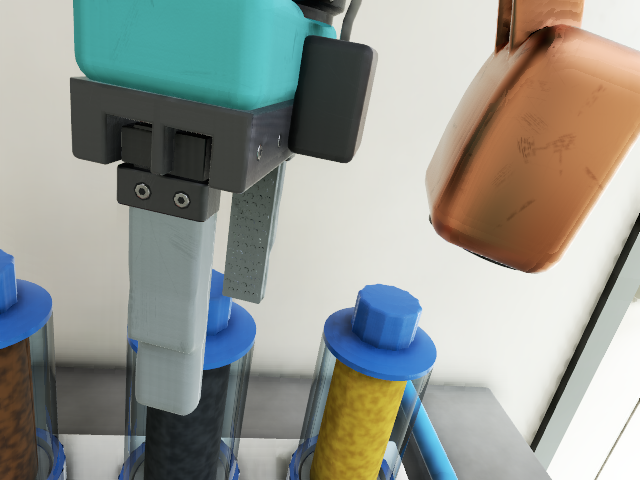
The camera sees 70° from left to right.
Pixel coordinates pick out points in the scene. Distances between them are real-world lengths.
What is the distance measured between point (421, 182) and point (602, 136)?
355 mm

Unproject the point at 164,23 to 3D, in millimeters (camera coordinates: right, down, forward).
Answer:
(-34, -48, 101)

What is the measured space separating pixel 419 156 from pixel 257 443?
0.304 metres

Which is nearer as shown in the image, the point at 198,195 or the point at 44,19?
the point at 198,195

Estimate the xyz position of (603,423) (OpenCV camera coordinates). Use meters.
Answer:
(0.440, 0.285, 0.713)

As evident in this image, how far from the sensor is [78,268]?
451 millimetres

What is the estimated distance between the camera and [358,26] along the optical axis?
0.399 m

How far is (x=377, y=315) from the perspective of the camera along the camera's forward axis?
278 millimetres

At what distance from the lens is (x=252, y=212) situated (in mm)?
213

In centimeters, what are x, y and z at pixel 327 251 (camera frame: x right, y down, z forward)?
(0.8, 1.2, 48.2)

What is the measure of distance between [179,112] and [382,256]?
40.1 centimetres

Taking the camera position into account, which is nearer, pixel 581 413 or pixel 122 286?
pixel 122 286

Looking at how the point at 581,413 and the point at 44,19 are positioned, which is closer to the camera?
the point at 44,19

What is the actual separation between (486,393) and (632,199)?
28.3 cm

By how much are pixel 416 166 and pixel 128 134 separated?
0.373 metres

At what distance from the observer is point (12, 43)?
1.206 feet

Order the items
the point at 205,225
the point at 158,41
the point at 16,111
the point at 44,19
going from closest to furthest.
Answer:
the point at 158,41 < the point at 205,225 < the point at 44,19 < the point at 16,111

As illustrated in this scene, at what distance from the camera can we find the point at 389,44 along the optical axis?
0.409 meters

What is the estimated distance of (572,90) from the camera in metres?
0.111

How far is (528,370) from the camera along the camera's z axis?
59.1 centimetres

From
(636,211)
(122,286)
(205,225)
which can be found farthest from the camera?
(636,211)

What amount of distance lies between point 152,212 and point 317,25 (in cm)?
8.2

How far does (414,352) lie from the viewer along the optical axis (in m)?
0.289
